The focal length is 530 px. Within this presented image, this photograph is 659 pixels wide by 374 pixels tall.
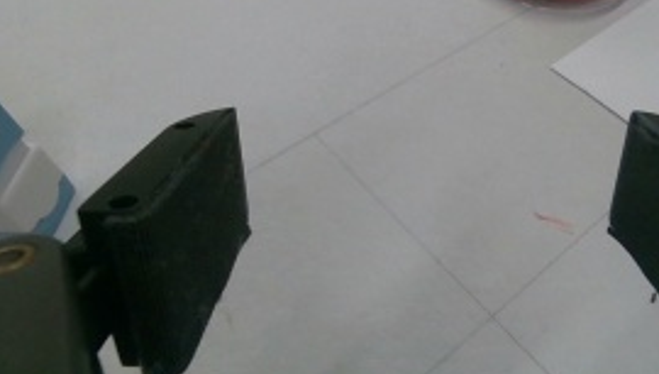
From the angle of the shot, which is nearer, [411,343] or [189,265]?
[189,265]

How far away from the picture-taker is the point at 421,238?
17.0cm

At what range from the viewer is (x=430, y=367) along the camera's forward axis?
0.147m

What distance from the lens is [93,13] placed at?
0.814ft

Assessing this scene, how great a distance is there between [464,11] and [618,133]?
8.9cm

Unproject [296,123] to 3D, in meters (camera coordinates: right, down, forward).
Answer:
(-0.012, -0.024, 0.202)

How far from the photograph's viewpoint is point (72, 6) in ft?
0.827

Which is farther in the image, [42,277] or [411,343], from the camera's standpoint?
[411,343]

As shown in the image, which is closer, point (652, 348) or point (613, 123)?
point (652, 348)

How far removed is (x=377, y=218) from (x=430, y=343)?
0.045 m

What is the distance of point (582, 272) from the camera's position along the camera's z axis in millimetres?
159

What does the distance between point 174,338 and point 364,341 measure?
0.264ft

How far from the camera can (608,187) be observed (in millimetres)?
176

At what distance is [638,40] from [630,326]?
13.5 cm

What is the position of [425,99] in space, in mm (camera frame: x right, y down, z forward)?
(38, -34, 205)

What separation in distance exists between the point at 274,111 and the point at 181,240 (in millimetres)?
127

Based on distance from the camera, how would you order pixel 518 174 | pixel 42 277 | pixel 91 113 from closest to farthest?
pixel 42 277 < pixel 518 174 < pixel 91 113

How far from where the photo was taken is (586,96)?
0.201 meters

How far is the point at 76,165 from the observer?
0.648ft

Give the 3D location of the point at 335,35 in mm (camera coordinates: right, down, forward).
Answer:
(3, -65, 230)

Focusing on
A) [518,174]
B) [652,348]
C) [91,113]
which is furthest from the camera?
[91,113]

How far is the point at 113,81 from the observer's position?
222 millimetres

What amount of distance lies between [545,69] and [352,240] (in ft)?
0.367
